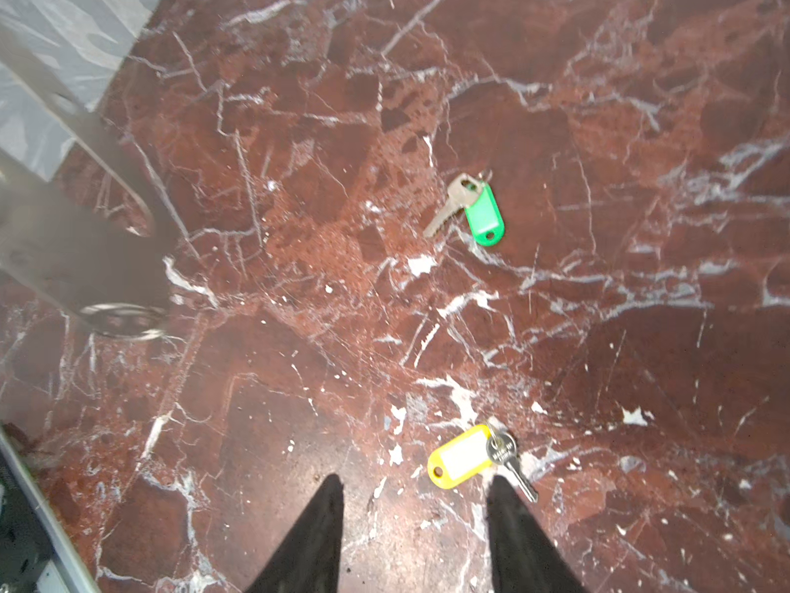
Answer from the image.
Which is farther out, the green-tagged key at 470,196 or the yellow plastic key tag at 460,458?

the green-tagged key

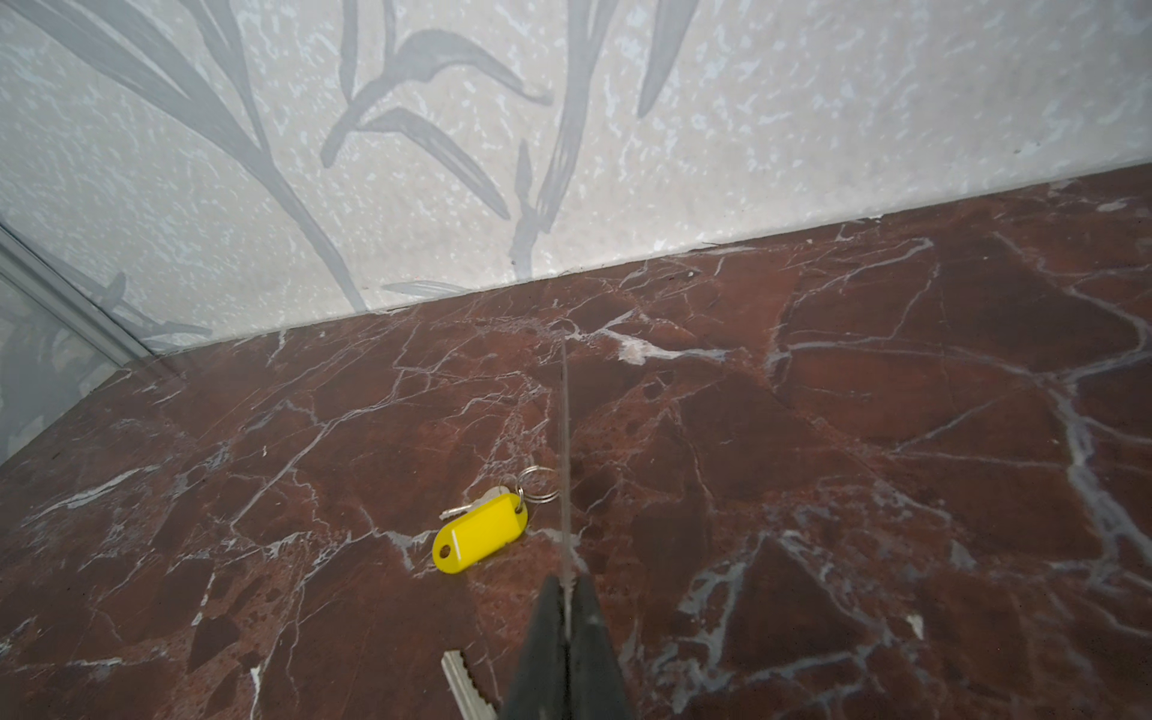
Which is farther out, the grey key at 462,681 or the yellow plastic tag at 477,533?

the yellow plastic tag

